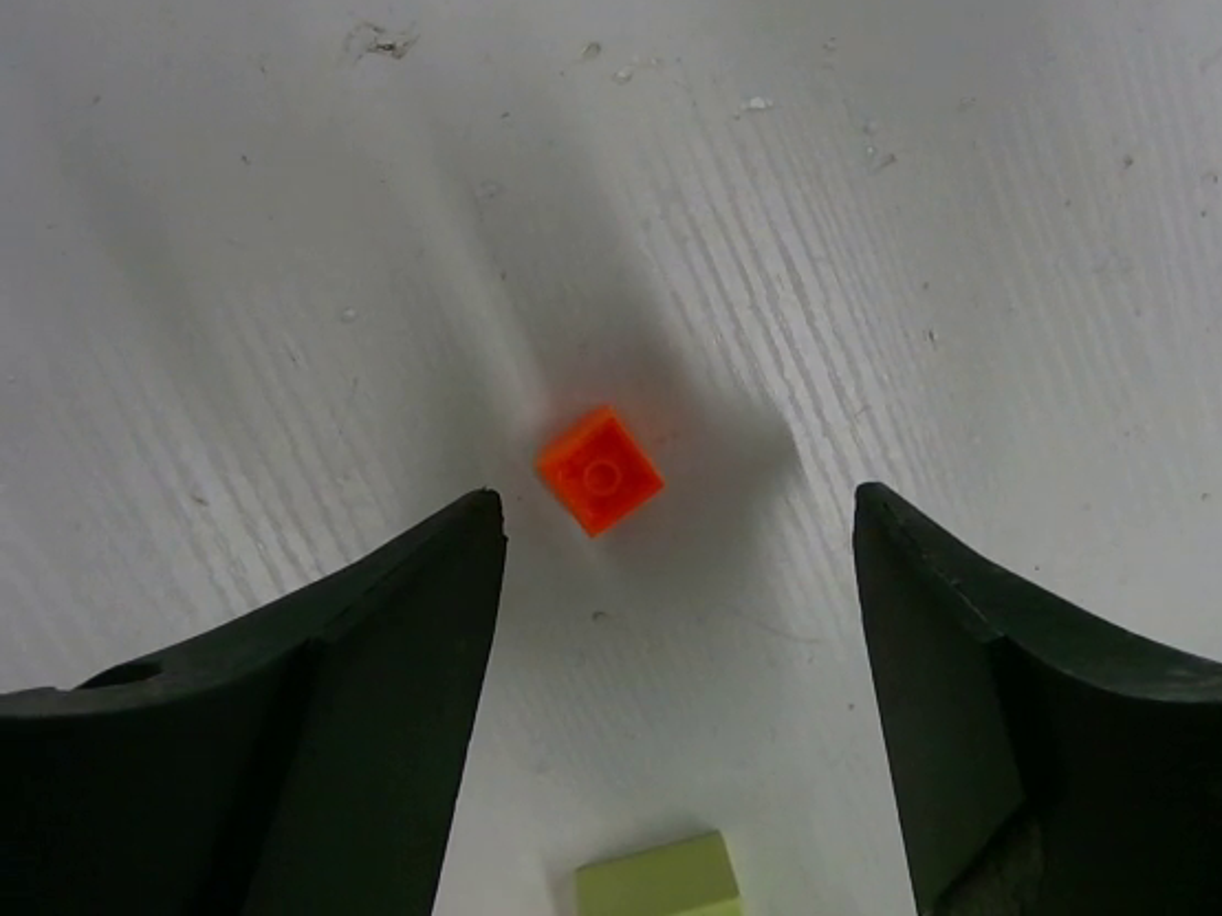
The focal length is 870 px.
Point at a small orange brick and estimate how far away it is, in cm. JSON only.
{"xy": [599, 467], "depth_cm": 15.1}
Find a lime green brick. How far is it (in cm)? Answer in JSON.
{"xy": [655, 881], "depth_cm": 17.0}
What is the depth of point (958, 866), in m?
0.088
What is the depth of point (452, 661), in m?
0.118
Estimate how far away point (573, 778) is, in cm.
17.2
